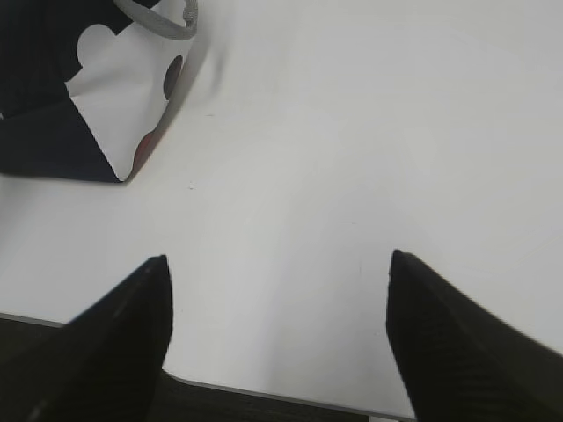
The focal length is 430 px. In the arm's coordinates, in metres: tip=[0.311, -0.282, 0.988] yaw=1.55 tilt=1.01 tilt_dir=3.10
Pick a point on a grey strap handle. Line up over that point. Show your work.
Grey strap handle: pixel (149, 19)
Spot straight below the gripper: (265, 405)
Offset right in the image ~ -0.101 m
Offset up in the image ~ 0.283 m
Image right, in the arm's axes = (cos(yaw), sin(yaw)) = (cos(1.55), sin(1.55)) = (0.021, 1.000)
Image up, in the arm's axes = (-sin(yaw), cos(yaw)) = (-1.000, 0.021)
Move = offset right * image right + offset up * image up = -0.101 * (0.021, 1.000) + 0.283 * (-1.000, 0.021) = (-0.285, -0.095) m
Goal = tip + move = (0.311, -0.282) + (-0.285, -0.095) = (0.026, -0.377) m
Length of the move = sqrt((-0.285)**2 + (-0.095)**2) = 0.300 m
Lined up already (within 0.02 m)? 0.300 >= 0.02, so no
